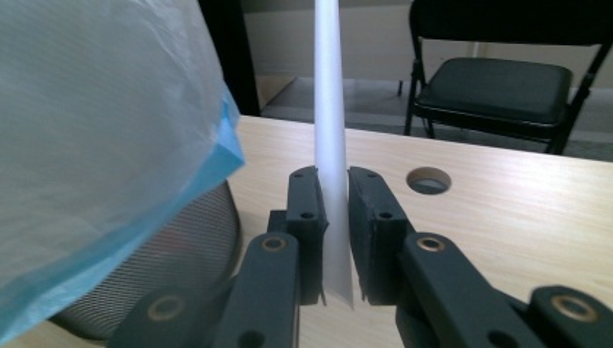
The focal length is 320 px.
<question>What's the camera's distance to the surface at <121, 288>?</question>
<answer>roughly 9.4 inches</answer>
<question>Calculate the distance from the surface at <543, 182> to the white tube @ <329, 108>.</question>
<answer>roughly 13.2 inches</answer>
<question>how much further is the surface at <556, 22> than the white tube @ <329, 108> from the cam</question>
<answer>roughly 23.4 inches</answer>
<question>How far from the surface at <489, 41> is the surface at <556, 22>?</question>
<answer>roughly 5.4 inches</answer>
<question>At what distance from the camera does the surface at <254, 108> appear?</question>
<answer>roughly 64.0 inches</answer>
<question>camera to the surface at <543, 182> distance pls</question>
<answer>roughly 13.6 inches</answer>
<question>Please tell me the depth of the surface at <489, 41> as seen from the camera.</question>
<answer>roughly 32.2 inches</answer>
